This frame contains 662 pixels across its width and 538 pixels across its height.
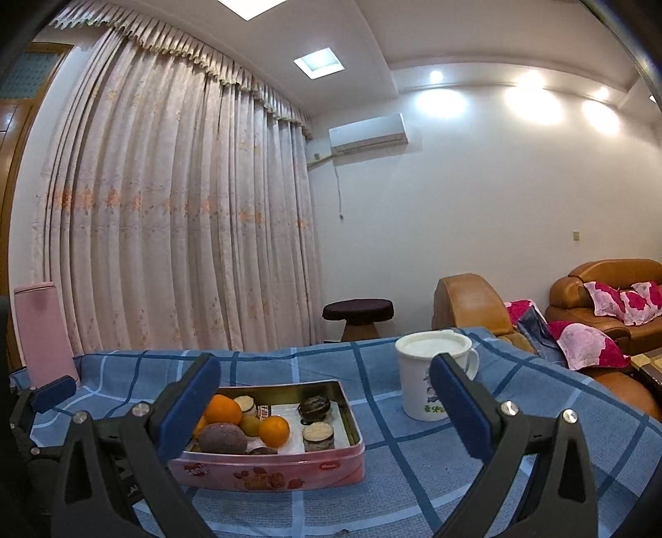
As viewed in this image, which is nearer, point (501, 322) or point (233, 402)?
point (233, 402)

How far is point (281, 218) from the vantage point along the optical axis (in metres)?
2.204

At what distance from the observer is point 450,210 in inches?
84.20

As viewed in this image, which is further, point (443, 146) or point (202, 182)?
point (443, 146)

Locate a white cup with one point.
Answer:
(426, 385)

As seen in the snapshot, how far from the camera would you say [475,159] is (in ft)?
6.329

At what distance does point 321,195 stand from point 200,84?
1.755 meters

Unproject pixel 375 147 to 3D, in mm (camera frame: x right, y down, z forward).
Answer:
(555, -1433, 2365)

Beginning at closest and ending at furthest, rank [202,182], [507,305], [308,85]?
1. [202,182]
2. [507,305]
3. [308,85]

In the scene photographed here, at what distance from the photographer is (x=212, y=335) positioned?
1405mm

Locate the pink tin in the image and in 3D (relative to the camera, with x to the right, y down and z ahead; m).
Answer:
[290,470], at (-0.028, 0.160, 0.173)

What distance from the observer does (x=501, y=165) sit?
5.941 ft

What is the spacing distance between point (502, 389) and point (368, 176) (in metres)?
2.545

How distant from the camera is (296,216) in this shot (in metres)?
2.382

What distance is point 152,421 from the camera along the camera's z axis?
0.189 feet

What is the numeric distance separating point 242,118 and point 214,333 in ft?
5.496

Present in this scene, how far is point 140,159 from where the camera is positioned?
964 millimetres

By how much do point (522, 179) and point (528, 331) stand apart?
64.02 inches

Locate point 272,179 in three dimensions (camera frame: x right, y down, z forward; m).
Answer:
(-0.451, -0.924, 2.093)

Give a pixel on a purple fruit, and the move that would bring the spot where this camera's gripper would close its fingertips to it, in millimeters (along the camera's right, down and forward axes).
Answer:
(221, 439), offset (-100, 115, 70)
